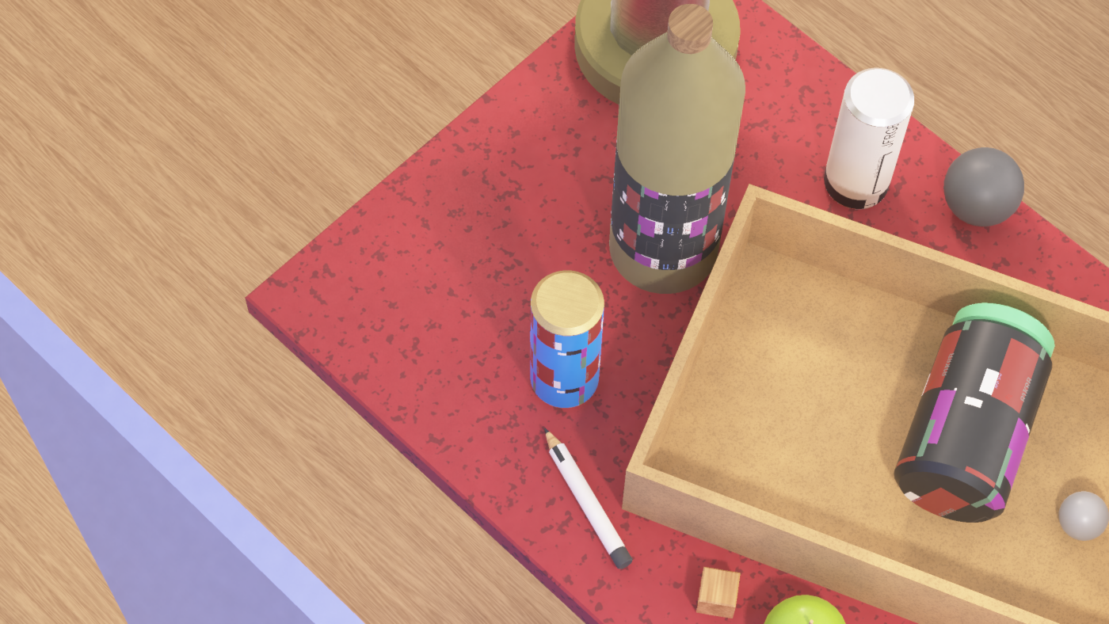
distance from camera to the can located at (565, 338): 1.52 m
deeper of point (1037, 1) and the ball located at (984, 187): point (1037, 1)
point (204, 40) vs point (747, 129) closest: point (747, 129)
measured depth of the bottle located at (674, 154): 1.49 m
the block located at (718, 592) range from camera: 1.54 m
